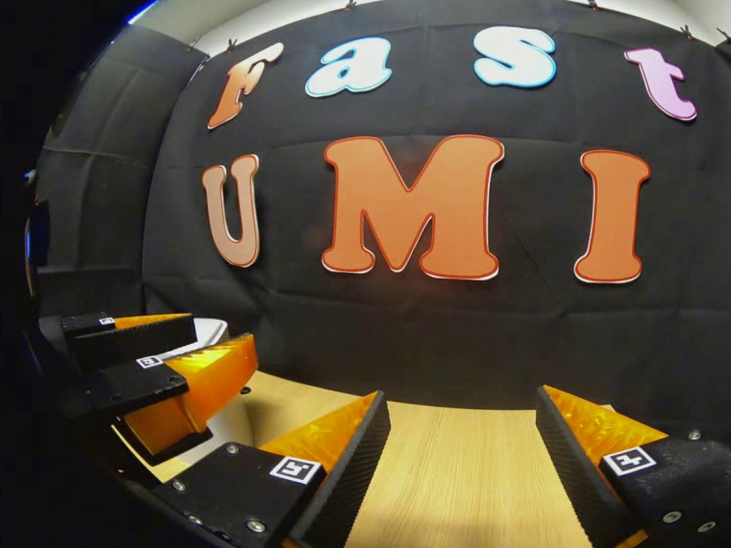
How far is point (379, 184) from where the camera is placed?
1.817 feet

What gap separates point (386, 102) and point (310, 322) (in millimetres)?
579

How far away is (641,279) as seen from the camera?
1.271 ft

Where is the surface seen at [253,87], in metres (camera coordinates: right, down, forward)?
(-0.400, -0.622, 0.705)

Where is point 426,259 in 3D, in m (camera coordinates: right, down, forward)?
(0.111, -0.030, 0.538)

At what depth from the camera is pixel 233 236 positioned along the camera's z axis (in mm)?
718

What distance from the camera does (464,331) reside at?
0.546 metres

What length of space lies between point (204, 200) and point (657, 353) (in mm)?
1223

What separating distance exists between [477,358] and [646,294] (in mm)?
383

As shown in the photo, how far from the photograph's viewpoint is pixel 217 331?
0.445 m

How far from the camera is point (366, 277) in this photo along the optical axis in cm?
59.6

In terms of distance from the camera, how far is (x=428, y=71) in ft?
1.673

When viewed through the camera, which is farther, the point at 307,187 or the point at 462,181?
the point at 307,187

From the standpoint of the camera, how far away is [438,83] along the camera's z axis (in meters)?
0.503

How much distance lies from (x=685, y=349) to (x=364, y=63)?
43.37 inches

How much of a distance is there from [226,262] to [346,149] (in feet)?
1.485

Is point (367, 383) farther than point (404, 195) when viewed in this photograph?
Yes

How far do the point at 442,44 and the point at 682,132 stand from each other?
24.05 inches

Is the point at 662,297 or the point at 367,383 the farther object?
the point at 367,383

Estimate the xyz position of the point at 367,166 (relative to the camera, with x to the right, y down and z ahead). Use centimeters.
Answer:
(-0.5, -24.0, 56.1)

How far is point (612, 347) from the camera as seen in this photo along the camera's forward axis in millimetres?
433
